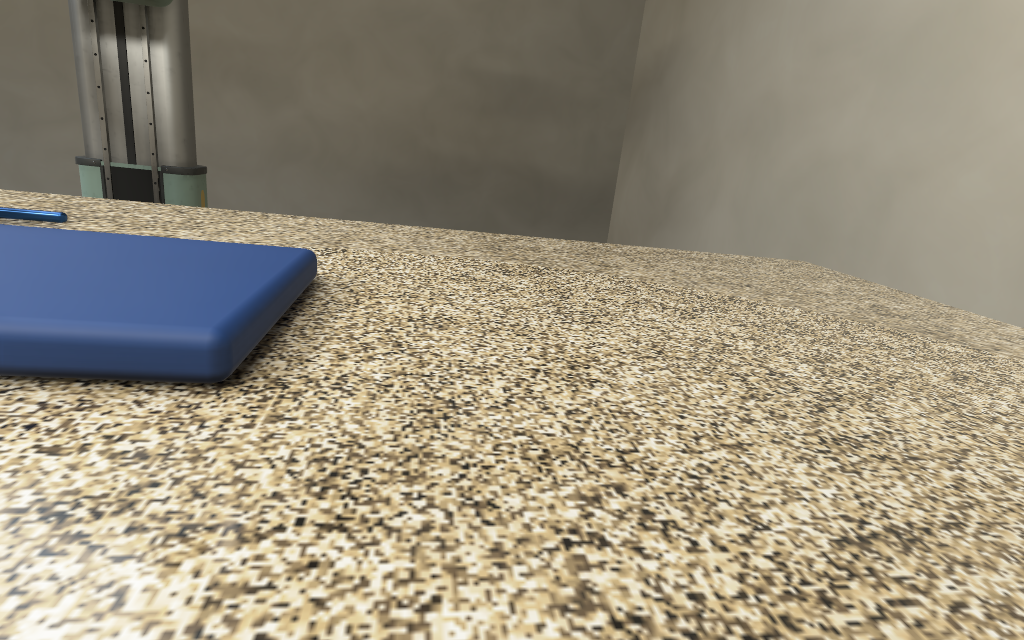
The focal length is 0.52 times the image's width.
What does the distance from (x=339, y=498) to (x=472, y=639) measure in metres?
0.064

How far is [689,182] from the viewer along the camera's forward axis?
2013mm

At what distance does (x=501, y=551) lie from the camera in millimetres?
154

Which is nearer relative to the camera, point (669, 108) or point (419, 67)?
point (669, 108)

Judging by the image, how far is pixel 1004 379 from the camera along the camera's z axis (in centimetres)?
36.4

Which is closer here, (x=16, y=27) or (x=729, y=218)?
(x=729, y=218)

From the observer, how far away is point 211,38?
3.605 m

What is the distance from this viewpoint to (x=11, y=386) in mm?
212

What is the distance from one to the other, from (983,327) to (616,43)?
4.017 meters

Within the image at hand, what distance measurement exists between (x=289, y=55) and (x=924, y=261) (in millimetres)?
3890

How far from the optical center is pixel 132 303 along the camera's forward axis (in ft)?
0.800

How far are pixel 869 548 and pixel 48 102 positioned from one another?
4881 millimetres

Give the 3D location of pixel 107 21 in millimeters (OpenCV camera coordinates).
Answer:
(-797, -588, 1075)

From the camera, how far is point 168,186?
117.5 centimetres

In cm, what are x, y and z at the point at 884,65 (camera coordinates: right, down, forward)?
(80.1, -54.8, 117.5)

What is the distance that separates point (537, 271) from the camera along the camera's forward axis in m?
0.540

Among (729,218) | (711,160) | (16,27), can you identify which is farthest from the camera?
(16,27)

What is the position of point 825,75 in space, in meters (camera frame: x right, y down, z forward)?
(0.775, -0.604, 1.349)

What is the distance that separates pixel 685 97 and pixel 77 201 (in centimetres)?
199.4

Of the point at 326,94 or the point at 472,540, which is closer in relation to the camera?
the point at 472,540

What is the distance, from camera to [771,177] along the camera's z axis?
1.536 meters

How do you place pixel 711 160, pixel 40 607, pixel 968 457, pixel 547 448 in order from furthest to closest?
pixel 711 160, pixel 968 457, pixel 547 448, pixel 40 607

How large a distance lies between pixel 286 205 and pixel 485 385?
415.5 centimetres
